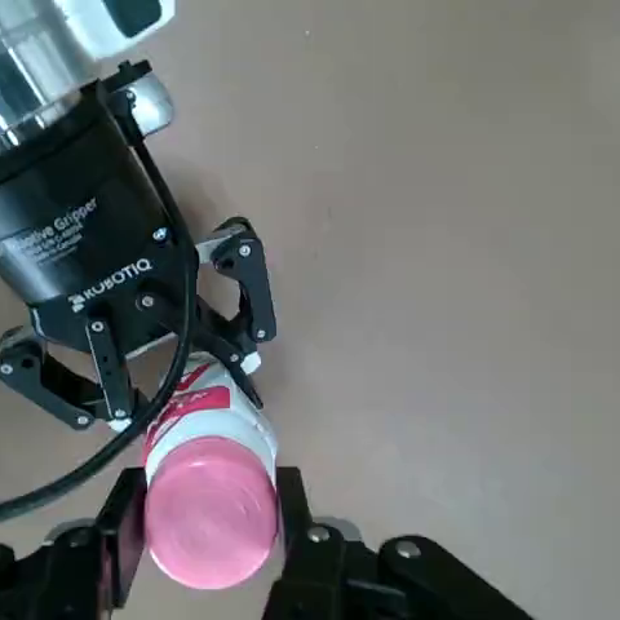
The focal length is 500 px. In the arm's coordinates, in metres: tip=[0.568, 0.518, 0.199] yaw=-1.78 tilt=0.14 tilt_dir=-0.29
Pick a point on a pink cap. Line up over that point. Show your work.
Pink cap: pixel (207, 510)
Going straight down, the gripper lands at: (214, 487)
Offset right in the picture ≈ -0.001 m
Offset up in the picture ≈ 0.001 m
Picture right, in the arm's axes = (cos(yaw), sin(yaw)) = (cos(-1.78), sin(-1.78)) = (-0.208, -0.978)
Picture up, in the arm's axes = (-sin(yaw), cos(yaw)) = (0.978, -0.208)
Move = offset right × picture right + offset up × picture up = -0.001 × (-0.208, -0.978) + 0.001 × (0.978, -0.208) = (0.001, 0.001) m
Target = tip + move = (0.568, 0.518) + (0.001, 0.001) = (0.569, 0.519) m
Distance to move = √(0.001² + 0.001²) = 0.001 m
Lined up before the move (within 0.02 m)? 0.001 < 0.02, so yes
